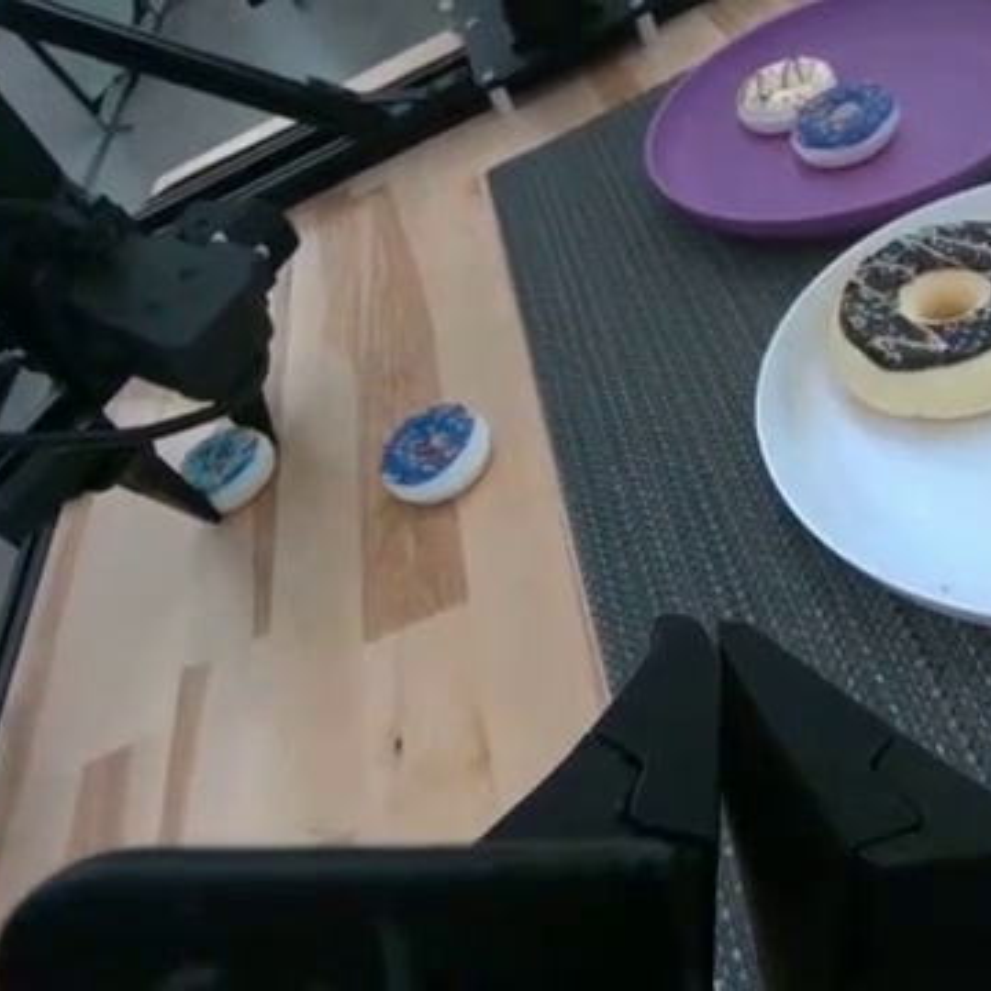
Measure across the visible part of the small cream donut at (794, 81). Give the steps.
Physical size ≈ 4.9 cm
Edges: (747, 124), (814, 58)
Apparent size = √((814 − 747)² + (124 − 58)²) = 94 px
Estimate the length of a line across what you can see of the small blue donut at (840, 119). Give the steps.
Physical size ≈ 4.6 cm
Edges: (796, 140), (889, 93)
Apparent size = √((889 − 796)² + (140 − 93)²) = 104 px
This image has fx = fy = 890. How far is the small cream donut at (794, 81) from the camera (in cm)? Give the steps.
Depth = focal length × physical size / apparent size = 890 × 4.9 / 94 = 46.4 cm
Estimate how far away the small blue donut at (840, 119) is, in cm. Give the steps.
Depth = focal length × physical size / apparent size = 890 × 4.6 / 104 = 39.4 cm
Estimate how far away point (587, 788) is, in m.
0.07
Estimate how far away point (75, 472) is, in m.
0.34
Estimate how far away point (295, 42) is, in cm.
286.7
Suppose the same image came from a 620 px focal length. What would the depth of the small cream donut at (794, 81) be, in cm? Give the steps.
Depth = focal length × physical size / apparent size = 620 × 4.9 / 94 = 32.3 cm
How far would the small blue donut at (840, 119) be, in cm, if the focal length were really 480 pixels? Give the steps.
Depth = focal length × physical size / apparent size = 480 × 4.6 / 104 = 21.2 cm
